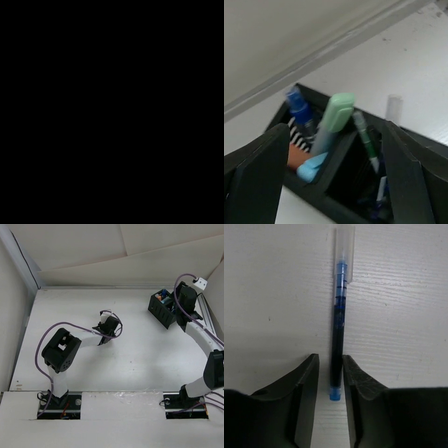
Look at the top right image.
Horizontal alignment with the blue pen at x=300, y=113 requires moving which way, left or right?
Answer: Left!
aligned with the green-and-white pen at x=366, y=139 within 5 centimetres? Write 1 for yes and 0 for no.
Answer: 0
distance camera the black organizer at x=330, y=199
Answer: Looks like 24.1 centimetres.
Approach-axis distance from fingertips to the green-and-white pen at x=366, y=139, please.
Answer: I'd say 5.0 centimetres.
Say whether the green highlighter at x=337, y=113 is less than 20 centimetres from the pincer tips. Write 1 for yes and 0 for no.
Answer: 1
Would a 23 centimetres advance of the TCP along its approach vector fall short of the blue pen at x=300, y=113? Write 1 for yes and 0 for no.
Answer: 0
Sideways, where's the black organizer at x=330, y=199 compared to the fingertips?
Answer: Something like 0.8 centimetres to the left.
